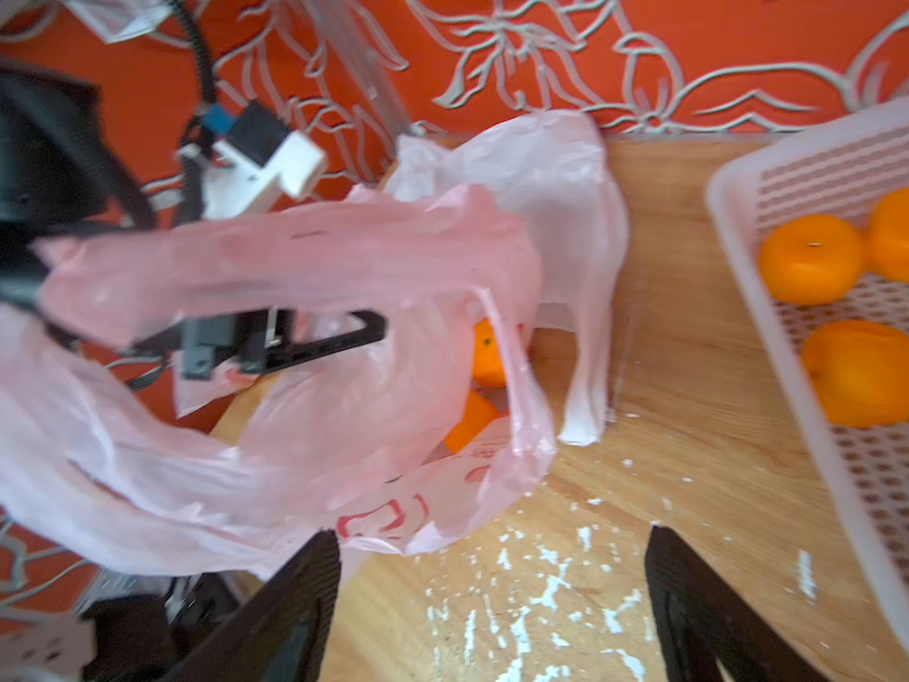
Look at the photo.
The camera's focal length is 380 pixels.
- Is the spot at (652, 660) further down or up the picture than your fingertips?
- Down
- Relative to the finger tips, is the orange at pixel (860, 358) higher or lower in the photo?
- Higher
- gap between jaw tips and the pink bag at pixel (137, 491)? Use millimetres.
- 208 millimetres
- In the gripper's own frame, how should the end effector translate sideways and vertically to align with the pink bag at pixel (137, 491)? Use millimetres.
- Left 182 millimetres and down 65 millimetres
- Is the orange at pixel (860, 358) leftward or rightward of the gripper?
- Right
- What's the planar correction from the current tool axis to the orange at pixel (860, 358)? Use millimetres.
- Right 264 millimetres and down 52 millimetres
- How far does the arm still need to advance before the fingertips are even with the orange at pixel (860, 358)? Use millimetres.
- 179 millimetres
